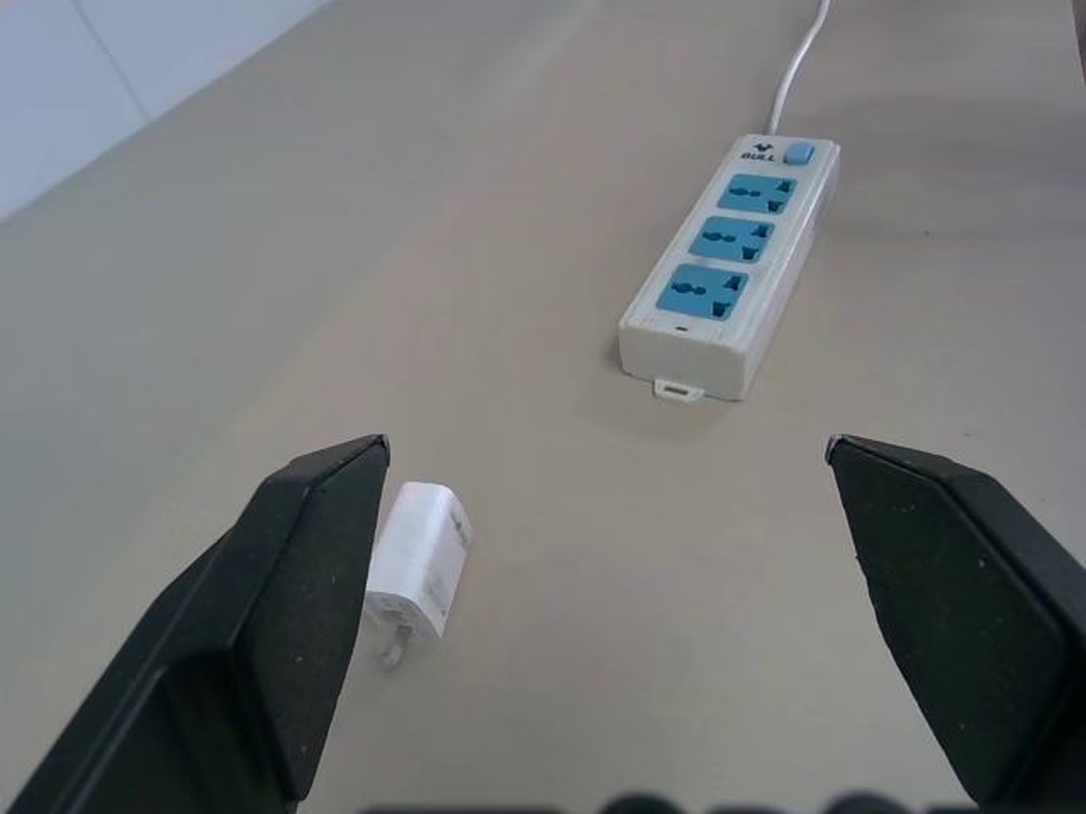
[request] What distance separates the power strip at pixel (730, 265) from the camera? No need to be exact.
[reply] about 31 centimeters
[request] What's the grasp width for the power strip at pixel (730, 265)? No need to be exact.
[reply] about 6 centimeters
